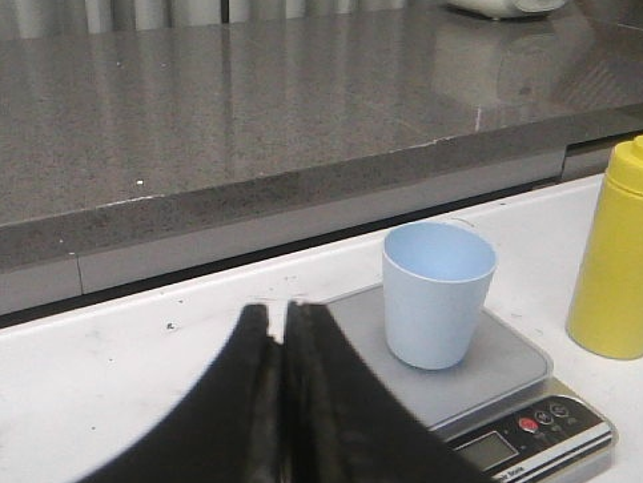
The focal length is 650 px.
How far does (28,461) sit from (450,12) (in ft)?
3.78

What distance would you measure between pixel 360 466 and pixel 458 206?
0.73m

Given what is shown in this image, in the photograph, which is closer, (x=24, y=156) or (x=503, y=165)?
(x=24, y=156)

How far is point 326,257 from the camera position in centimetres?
66.3

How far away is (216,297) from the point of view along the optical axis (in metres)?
0.59

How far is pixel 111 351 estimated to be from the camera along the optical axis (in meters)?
0.52

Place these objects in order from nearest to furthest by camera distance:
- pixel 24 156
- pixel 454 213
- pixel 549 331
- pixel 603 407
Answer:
pixel 603 407 < pixel 549 331 < pixel 24 156 < pixel 454 213

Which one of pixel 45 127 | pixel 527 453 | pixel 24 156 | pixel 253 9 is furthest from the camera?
pixel 253 9

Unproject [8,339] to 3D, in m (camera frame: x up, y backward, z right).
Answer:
(-0.080, -0.530, -0.255)

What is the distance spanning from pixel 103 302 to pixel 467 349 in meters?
0.32

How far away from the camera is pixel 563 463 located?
1.399ft

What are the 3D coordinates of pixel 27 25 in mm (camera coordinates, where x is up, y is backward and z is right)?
(347, -1019, -474)

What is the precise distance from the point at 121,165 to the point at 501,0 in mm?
861

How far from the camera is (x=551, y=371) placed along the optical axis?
476 millimetres

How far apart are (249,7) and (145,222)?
0.76 metres

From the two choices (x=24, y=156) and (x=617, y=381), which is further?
(x=24, y=156)

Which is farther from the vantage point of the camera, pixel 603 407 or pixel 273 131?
pixel 273 131

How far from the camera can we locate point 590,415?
460 millimetres

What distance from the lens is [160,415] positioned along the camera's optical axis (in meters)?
0.47

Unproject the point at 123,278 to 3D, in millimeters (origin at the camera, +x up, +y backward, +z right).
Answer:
(-34, -588, -180)

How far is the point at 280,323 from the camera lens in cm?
56.5

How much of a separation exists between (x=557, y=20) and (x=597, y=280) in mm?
902

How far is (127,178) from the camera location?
1.906 ft
